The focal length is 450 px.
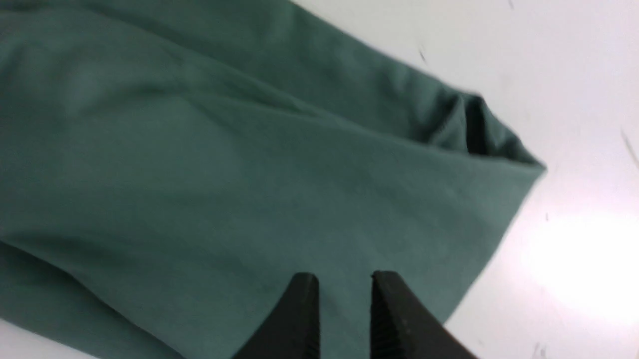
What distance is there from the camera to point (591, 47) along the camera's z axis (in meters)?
0.322

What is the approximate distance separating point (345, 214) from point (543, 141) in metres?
0.148

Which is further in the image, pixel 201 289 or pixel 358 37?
pixel 358 37

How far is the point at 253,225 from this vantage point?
0.870 ft

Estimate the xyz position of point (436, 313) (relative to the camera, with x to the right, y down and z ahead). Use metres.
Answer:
(0.068, 0.080, 0.288)

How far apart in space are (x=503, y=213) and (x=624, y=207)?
89 millimetres

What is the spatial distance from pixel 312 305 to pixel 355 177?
0.610ft

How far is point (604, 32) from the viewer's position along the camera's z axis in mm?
325

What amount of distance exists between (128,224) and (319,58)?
6.05 inches

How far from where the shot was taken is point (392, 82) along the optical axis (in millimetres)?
299

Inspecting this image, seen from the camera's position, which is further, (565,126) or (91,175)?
(565,126)

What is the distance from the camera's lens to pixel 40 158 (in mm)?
240

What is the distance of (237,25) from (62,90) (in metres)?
0.108

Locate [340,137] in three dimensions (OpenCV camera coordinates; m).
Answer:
(0.007, -0.031, 0.281)

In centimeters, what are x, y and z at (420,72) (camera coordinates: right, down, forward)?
(6.1, -7.7, 30.3)

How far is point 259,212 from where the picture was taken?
268mm

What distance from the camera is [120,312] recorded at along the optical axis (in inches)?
9.77

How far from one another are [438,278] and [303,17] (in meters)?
0.188

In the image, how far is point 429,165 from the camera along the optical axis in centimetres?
29.1

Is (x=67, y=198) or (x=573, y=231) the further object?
(x=573, y=231)

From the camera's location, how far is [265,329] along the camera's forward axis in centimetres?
8.7
